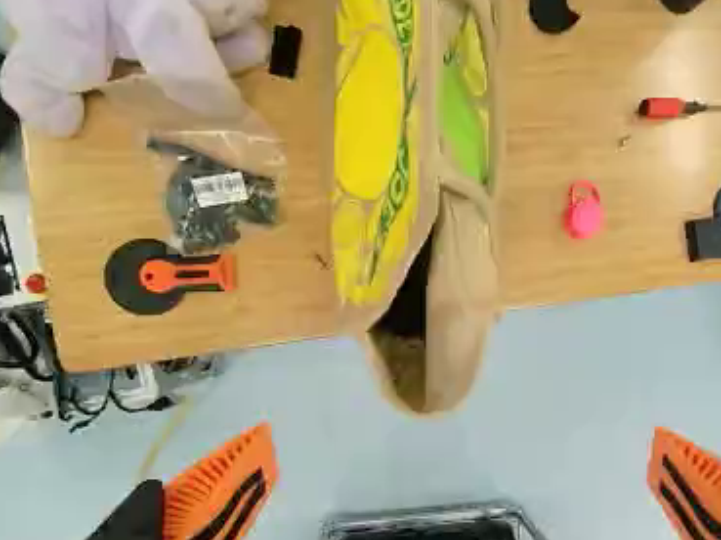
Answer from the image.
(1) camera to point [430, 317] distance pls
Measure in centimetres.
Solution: It's about 37.8 cm away.
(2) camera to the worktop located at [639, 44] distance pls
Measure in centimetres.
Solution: It's about 65.1 cm away.
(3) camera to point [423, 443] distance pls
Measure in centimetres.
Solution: It's about 123.6 cm away.
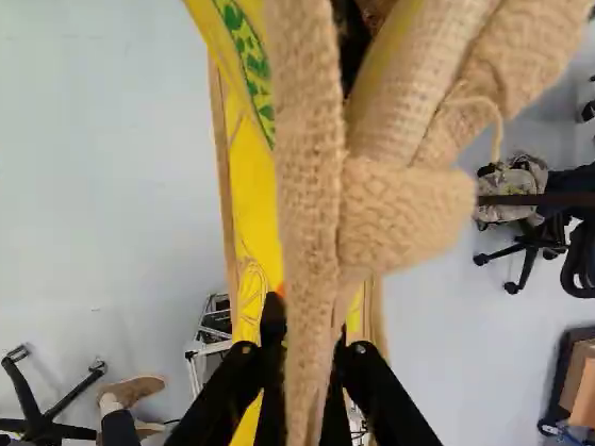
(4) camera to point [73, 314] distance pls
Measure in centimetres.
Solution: It's about 111.6 cm away.
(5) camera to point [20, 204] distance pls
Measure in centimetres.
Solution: It's about 105.0 cm away.
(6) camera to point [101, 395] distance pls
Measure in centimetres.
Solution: It's about 109.7 cm away.
